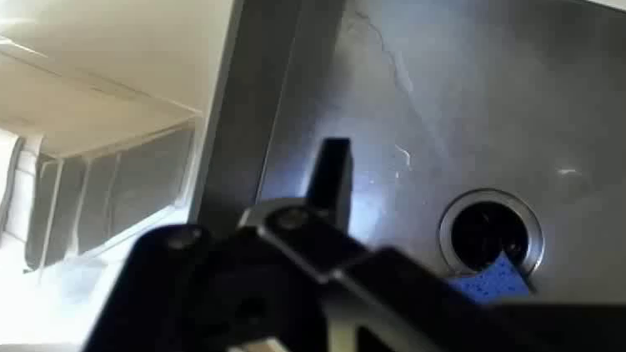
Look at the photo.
The width of the round drain is 115 mm.
The range from the camera to the round drain is 701 mm.
